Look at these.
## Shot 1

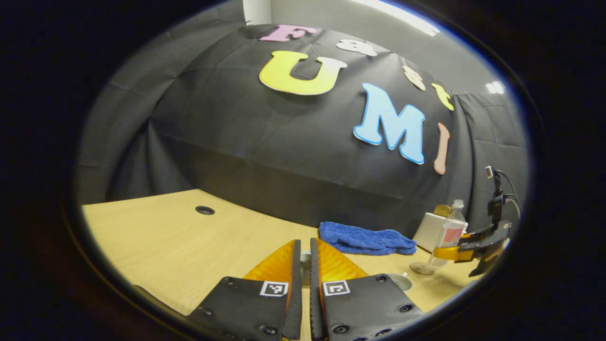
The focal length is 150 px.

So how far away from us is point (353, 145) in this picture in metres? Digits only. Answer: 0.516
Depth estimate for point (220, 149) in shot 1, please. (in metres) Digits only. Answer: 0.478
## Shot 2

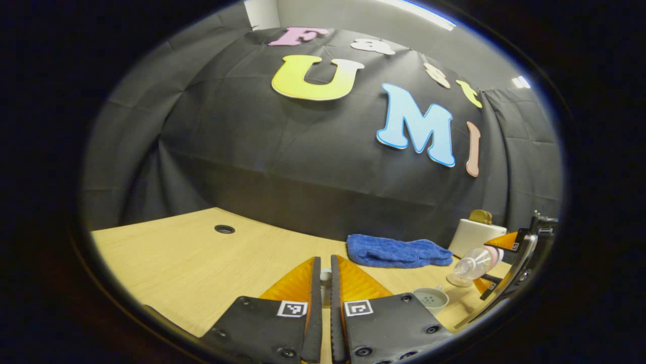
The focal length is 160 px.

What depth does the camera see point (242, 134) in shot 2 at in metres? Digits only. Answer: 0.481
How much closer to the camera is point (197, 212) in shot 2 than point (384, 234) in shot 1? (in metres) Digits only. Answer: 0.096
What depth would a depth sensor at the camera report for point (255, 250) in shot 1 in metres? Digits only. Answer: 0.255
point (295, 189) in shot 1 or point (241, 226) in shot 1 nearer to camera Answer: point (241, 226) in shot 1
